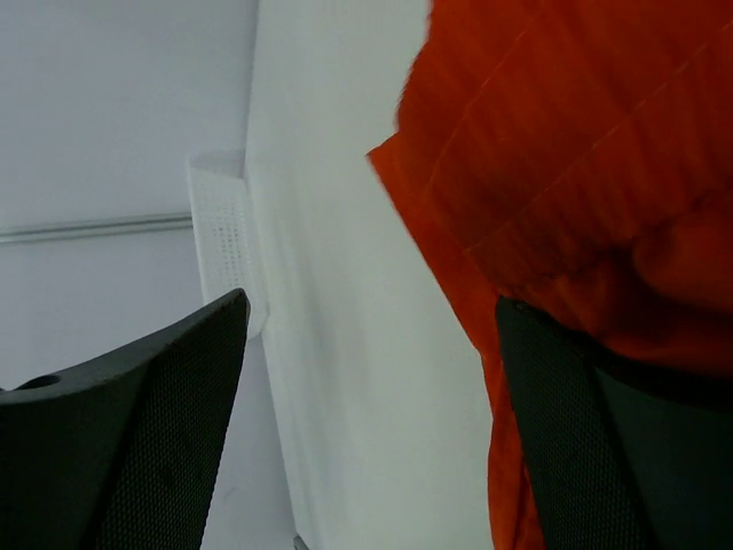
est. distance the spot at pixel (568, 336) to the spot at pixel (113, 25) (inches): 22.3
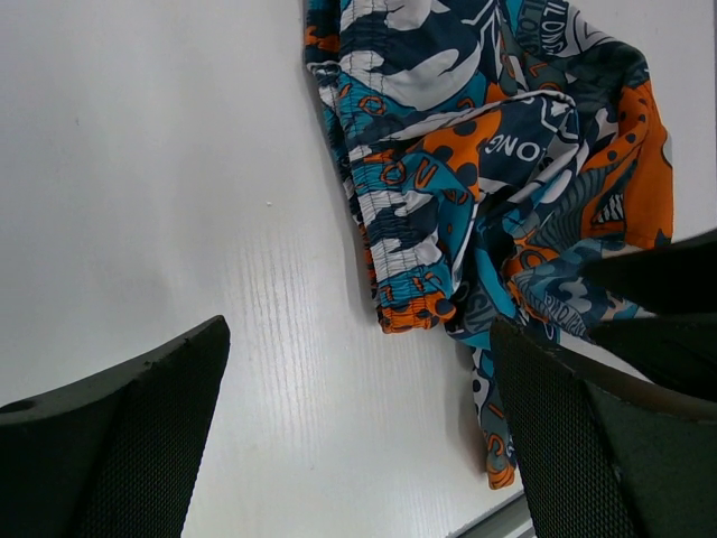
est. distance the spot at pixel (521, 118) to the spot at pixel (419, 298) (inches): 4.8
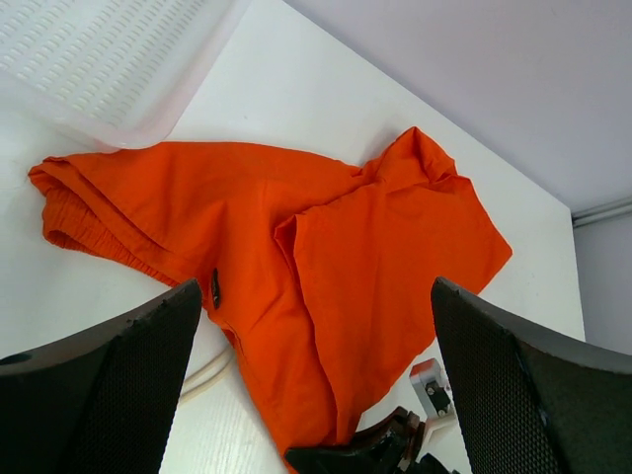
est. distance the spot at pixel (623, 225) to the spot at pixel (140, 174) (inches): 39.0
